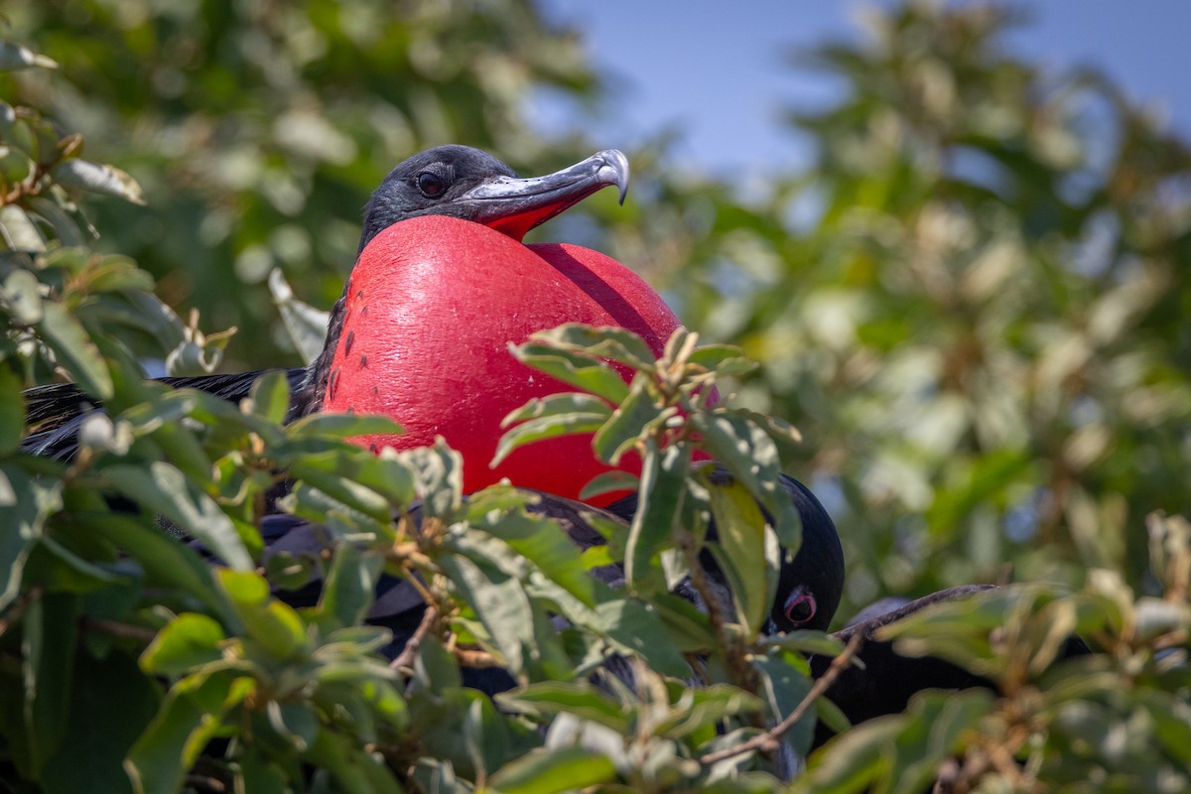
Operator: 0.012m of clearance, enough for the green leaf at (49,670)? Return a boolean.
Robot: False
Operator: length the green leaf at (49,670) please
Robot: Approximately 0.11m
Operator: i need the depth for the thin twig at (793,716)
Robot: Approximately 1.30m
